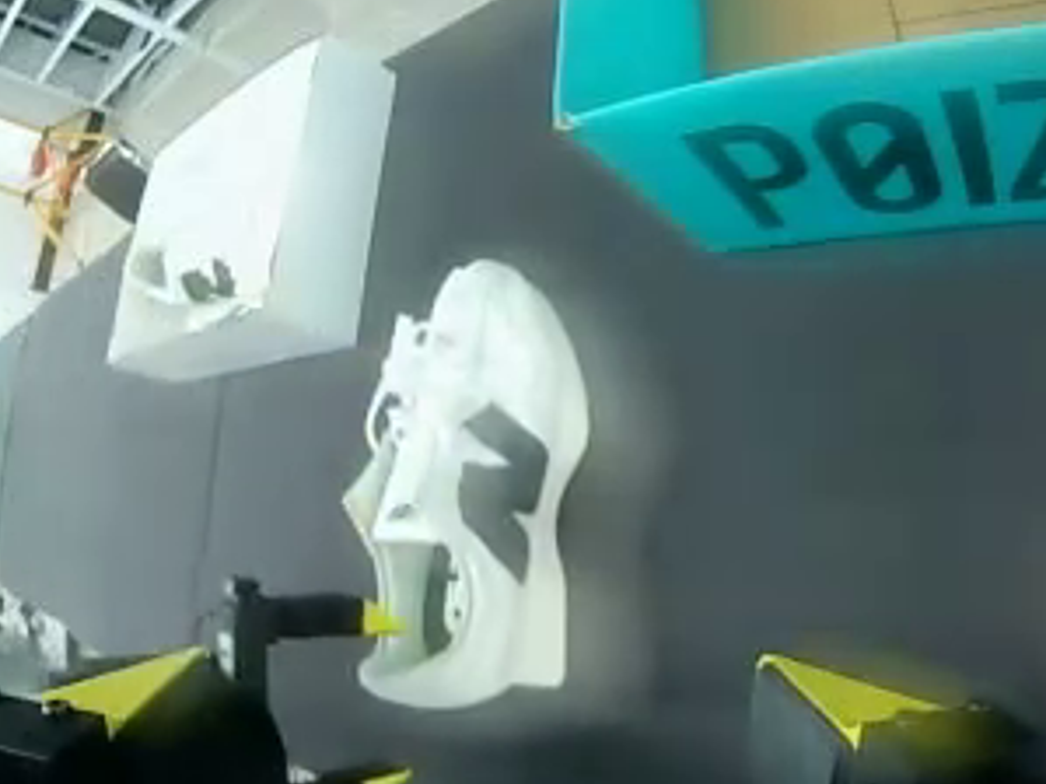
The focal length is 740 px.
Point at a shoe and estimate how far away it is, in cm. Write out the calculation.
Position in the image: (474, 425)
Edges: (442, 704), (485, 265)
Size in the image = √((485 - 442)² + (704 - 265)²) = 441 px
Physical size ≈ 27.8 cm
Depth = focal length · physical size / size in the image = 740 · 27.8 / 441 = 46.6 cm
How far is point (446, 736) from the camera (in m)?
0.491
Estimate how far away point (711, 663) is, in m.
0.380
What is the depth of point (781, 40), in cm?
41.5
